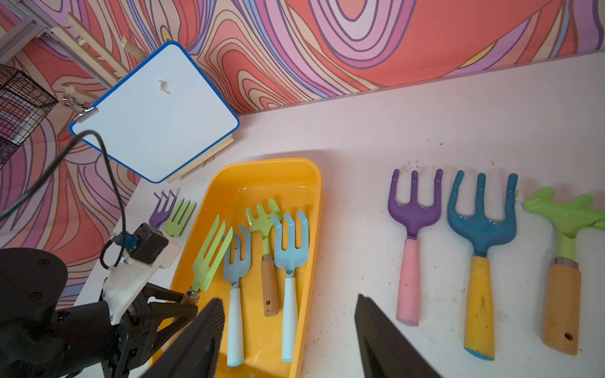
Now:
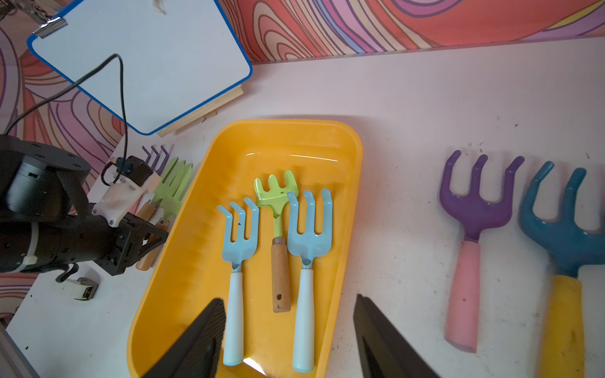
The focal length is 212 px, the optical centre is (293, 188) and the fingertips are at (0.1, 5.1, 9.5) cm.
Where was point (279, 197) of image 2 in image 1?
[266, 222]
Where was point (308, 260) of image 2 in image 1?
[291, 270]
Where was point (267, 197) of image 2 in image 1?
[256, 223]
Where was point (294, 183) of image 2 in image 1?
[277, 209]
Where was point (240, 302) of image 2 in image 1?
[239, 313]
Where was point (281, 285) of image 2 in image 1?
[270, 293]
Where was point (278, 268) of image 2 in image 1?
[267, 279]
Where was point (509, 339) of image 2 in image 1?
[445, 312]
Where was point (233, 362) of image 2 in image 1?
[235, 363]
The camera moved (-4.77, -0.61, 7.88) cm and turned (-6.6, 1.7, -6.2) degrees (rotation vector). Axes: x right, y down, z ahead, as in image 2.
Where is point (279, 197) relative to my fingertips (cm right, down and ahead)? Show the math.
Match in image 1: (266, 222)
Lens distortion: small
With the camera's turn undone = (266, 222) rotated by (6.6, -1.7, 6.2) degrees = (258, 194)
Shift in x = 258 - 279 = -21 px
Pixels from centre = 258 - 293 = -35 px
Depth = (focal length * move right - pixels from centre * move ahead) / shift = (212 * (-4.77) - (-35) * 7.88) / (-21) = (-1011.24 - (-275.8)) / (-21) = -735.44 / (-21) = 35.0 cm
Right of the camera = (x - centre x) * depth / focal length = (279 - 293) * 35.0 / 212 = -2.3 cm
Down from the camera = (y - centre y) * depth / focal length = (197 - 188) * 35.0 / 212 = 1.5 cm
From the fingertips = (right, down, depth) - fingertips = (-2.3, 1.5, 35.0) - (0.1, 5.1, 9.5) = (-2.4, -3.6, 25.5) cm
If I closed now, would that point be between the fingertips? no
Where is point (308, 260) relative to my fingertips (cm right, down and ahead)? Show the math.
Match in image 1: (291, 270)
Lens distortion: small
With the camera's turn undone = (291, 270) rotated by (6.6, -1.7, 6.2) degrees = (278, 242)
Shift in x = 278 - 308 = -30 px
Pixels from centre = 278 - 293 = -15 px
Depth = (focal length * move right - pixels from centre * move ahead) / shift = (212 * (-4.77) - (-15) * 7.88) / (-30) = (-1011.24 - (-118.2)) / (-30) = -893.04 / (-30) = 29.8 cm
Right of the camera: about 2.1 cm
Down from the camera: about 9.3 cm
From the fingertips = (right, down, depth) - fingertips = (2.1, 9.3, 29.8) - (0.1, 5.1, 9.5) = (2.0, 4.2, 20.3) cm
If I closed now, would that point be between the fingertips? no
